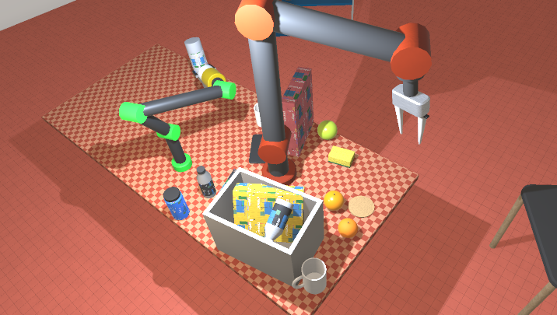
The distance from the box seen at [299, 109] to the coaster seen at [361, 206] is 1.3 feet.
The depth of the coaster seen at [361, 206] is 4.7 feet.
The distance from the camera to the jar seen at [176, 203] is 4.6 feet.
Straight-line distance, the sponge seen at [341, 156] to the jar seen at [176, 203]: 2.1 feet.
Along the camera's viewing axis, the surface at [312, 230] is 4.0 feet out.
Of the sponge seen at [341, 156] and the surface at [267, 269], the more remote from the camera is the sponge seen at [341, 156].
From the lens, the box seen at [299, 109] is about 4.9 feet away.
